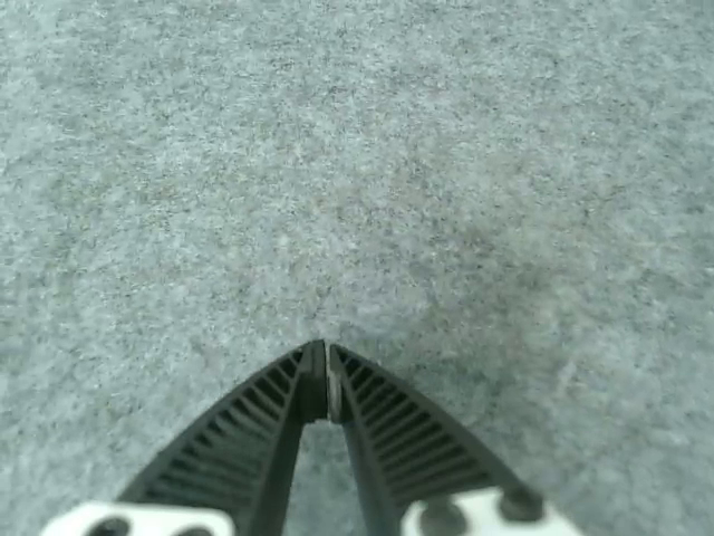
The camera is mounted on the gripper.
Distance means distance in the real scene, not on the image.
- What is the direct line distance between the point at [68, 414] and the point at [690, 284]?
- Approx. 21.3 centimetres
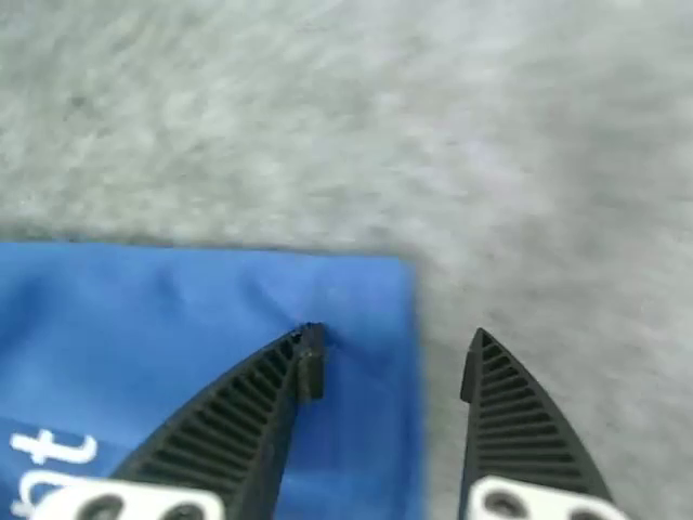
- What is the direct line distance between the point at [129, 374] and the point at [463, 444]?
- Approx. 9.0 centimetres
